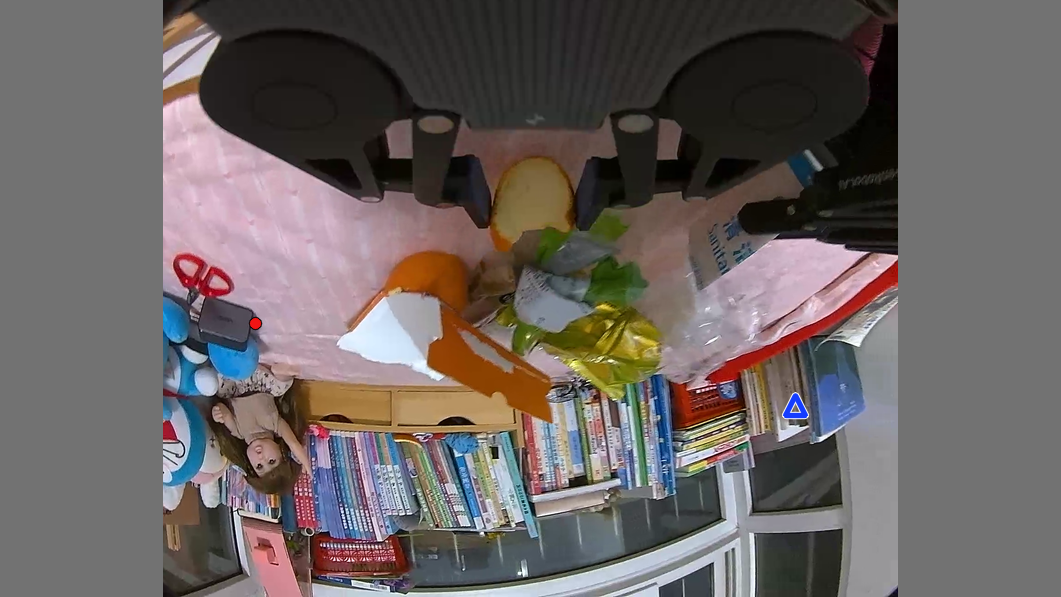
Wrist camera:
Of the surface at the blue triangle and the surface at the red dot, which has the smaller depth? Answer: Pretty sure it's the surface at the red dot.
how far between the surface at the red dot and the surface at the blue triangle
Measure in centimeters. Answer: Around 97.0 cm.
